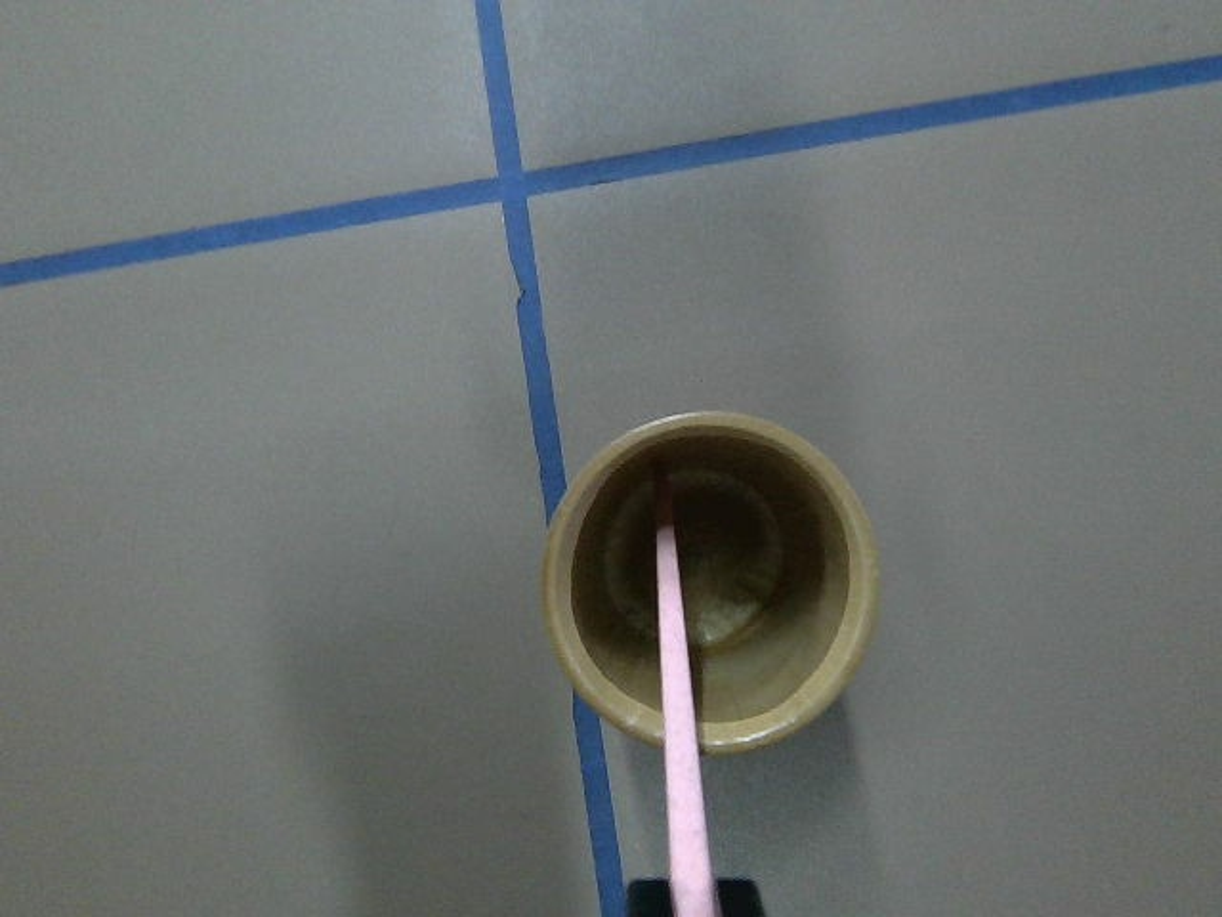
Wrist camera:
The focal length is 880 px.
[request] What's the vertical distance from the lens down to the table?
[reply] ~343mm
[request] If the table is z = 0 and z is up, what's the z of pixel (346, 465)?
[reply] ~0mm
